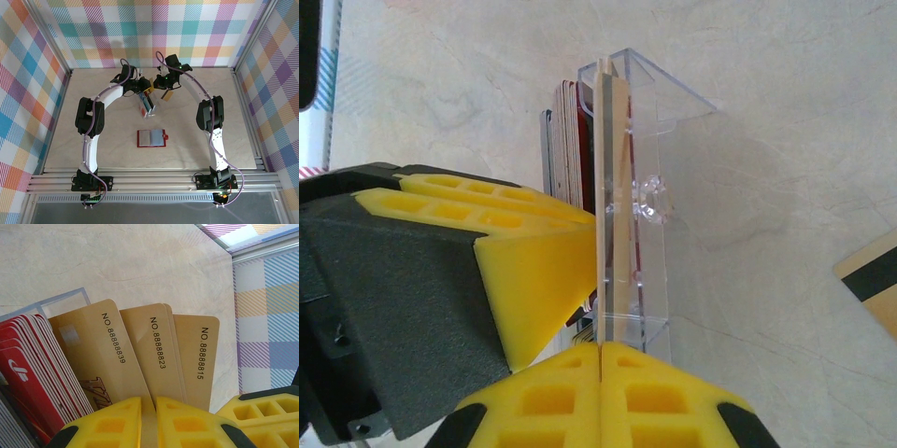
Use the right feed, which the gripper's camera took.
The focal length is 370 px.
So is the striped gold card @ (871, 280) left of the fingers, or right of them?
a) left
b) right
b
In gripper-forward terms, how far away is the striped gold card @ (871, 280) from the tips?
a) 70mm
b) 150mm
a
